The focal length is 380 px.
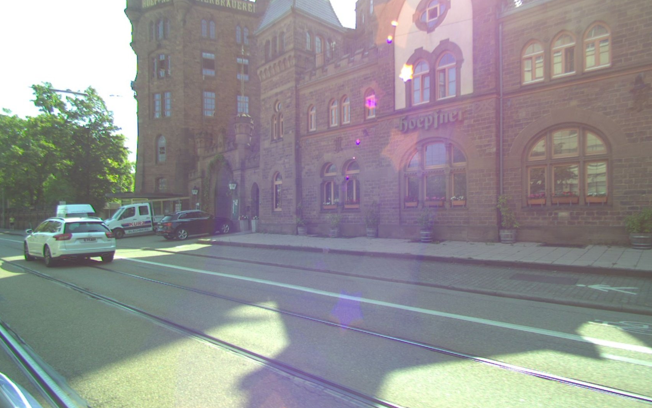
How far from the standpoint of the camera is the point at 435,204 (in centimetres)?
1517

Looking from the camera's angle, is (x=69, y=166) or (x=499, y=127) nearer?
(x=499, y=127)

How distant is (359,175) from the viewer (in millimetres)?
18126

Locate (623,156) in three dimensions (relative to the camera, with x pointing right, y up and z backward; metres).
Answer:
(8.91, 1.39, -11.41)

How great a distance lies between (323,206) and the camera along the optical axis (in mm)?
19728

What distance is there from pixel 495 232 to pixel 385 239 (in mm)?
4583

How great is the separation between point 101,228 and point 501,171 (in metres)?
13.2

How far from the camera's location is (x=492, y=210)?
44.4 ft

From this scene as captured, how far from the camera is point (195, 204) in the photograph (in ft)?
101

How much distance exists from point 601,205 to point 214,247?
49.8ft

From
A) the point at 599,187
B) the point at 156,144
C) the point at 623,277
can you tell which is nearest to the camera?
the point at 623,277

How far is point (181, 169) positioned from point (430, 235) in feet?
82.6

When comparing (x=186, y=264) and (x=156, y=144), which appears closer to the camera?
(x=186, y=264)

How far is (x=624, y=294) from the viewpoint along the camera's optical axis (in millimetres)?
6911

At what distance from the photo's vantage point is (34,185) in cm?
4889

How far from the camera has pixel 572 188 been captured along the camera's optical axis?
41.4 ft

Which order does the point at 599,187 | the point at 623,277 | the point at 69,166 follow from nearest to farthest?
the point at 623,277 → the point at 599,187 → the point at 69,166

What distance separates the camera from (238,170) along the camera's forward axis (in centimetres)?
2532

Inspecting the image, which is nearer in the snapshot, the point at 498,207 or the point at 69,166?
the point at 498,207

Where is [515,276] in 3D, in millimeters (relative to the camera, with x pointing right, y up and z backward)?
(4389, -1630, -8816)

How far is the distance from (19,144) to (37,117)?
5720 mm

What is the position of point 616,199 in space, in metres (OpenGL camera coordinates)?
(8.81, 0.14, -11.54)

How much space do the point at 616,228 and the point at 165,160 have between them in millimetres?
32525
